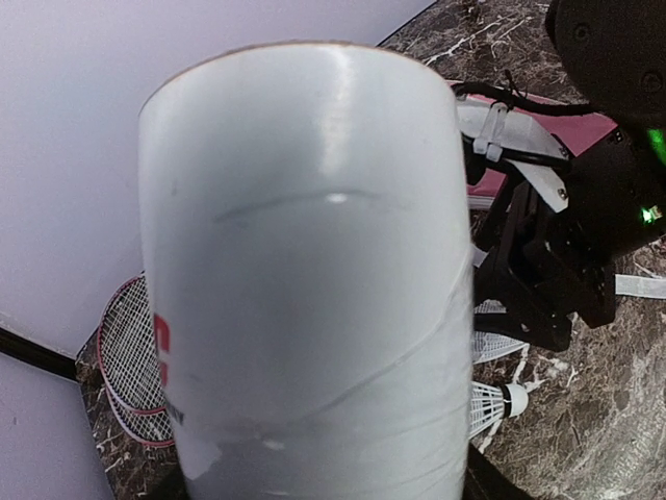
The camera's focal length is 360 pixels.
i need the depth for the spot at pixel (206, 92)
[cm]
It's 4.9 cm away.
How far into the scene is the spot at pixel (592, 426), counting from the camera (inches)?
I'd say 8.0 in.
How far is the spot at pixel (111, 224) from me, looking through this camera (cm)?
About 49.5 cm.
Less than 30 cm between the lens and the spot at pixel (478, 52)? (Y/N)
N
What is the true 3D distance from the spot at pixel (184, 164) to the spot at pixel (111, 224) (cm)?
My estimate is 54.4 cm.
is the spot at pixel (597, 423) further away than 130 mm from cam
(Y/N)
Y
